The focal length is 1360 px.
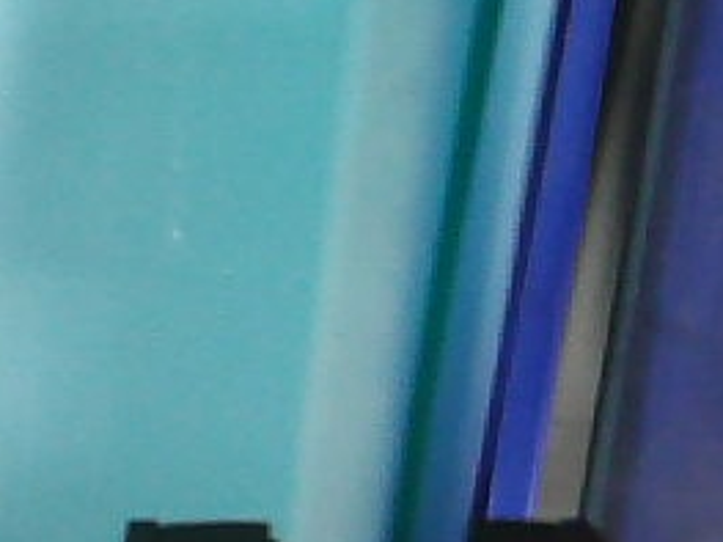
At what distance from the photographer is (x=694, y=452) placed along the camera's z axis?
8.24 inches

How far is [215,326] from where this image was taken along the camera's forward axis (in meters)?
0.18

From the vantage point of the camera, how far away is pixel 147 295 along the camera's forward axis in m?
0.18

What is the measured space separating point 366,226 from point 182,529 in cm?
2.7

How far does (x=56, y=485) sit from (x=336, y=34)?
0.236 ft

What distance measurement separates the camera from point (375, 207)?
0.355ft

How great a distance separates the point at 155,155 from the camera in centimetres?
18.3

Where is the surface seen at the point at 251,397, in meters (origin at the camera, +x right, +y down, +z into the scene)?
(-0.015, 0.017, 0.180)

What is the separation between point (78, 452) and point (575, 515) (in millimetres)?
89

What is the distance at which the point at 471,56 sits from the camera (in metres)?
0.11

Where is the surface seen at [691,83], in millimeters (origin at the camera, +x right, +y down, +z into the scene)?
(55, -31, 226)

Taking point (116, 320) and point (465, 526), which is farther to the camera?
point (116, 320)

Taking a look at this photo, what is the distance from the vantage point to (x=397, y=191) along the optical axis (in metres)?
0.11

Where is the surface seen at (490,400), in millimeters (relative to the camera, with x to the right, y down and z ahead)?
(11, 11, 111)

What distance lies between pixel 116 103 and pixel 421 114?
85 millimetres

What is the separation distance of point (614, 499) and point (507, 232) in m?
0.11

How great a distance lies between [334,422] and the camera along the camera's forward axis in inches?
4.01

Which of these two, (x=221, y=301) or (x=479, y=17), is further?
(x=221, y=301)

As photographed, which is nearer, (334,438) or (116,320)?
(334,438)

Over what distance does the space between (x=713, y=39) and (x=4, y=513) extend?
0.14 meters

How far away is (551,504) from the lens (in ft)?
0.76
